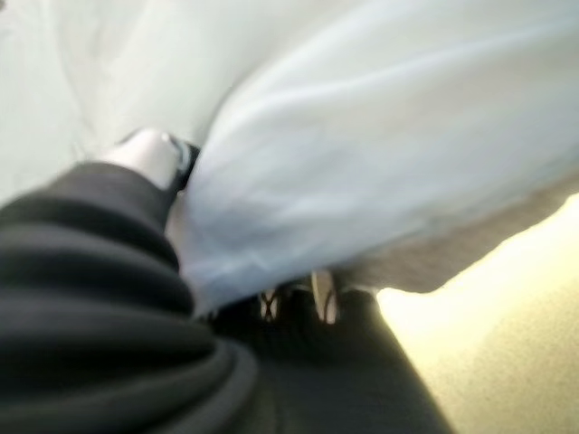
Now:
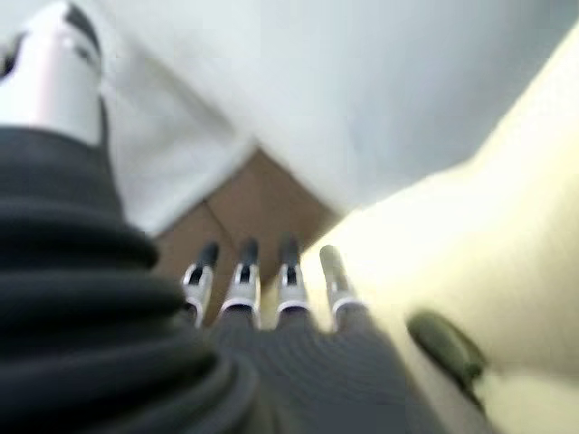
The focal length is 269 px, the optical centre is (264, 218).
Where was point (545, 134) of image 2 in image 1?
[459, 277]
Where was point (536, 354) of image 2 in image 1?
out of view
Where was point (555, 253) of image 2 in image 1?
[457, 387]
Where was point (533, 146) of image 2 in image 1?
[448, 285]
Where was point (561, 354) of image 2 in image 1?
out of view
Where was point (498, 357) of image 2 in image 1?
out of view
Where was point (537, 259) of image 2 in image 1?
[442, 389]
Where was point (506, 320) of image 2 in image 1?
out of view
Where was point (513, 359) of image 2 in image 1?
out of view
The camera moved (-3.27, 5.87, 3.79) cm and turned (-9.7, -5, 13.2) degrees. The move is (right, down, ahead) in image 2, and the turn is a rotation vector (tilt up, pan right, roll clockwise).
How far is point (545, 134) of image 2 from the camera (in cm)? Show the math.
Same point in image 1: (459, 277)
Lens distortion: too large to triangulate
Depth by eye ≈ 34.3 cm
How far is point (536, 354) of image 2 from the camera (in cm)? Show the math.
Same point in image 1: out of view, so can't triangulate
Depth by eye ≈ 36.9 cm
